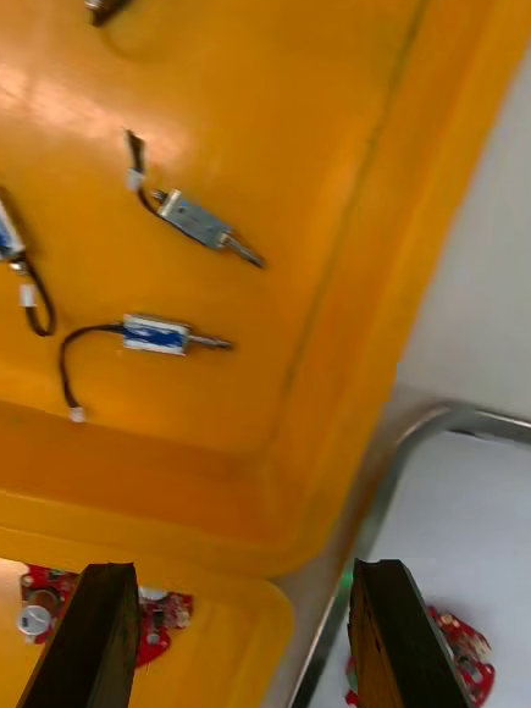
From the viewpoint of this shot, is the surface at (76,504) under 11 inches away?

yes

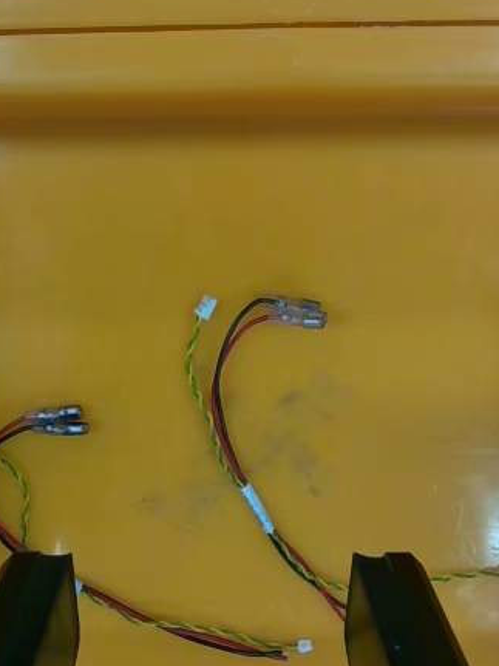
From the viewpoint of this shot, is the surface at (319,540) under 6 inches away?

no

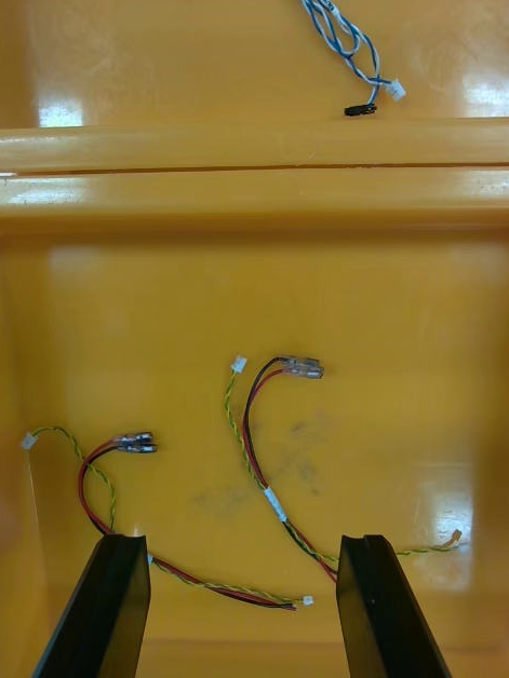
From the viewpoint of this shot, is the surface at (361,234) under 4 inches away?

no

